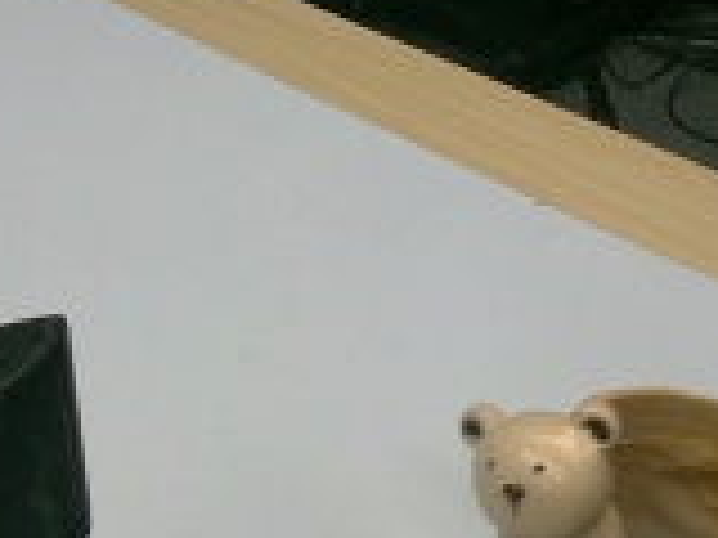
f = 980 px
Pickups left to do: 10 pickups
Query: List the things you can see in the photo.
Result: A bear figurine beside a hollow tan object, a dark object at the left edge, a pale tabletop with a wood-toned edge, and dark items with cables beyond it.
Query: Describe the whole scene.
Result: A pale tabletop with a light wood-toned edge fills most of the view. A cream bear figurine sits at the lower right next to a hollow tan object, and part of a dark object shows at the lower left. Beyond the table's edge, at the upper right, there are dark items and some cables.
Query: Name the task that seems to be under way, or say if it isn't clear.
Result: Unclear; no action visible
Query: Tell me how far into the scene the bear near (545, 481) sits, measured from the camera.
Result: 179 millimetres.
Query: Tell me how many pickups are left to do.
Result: There are 10 pickups left to do.
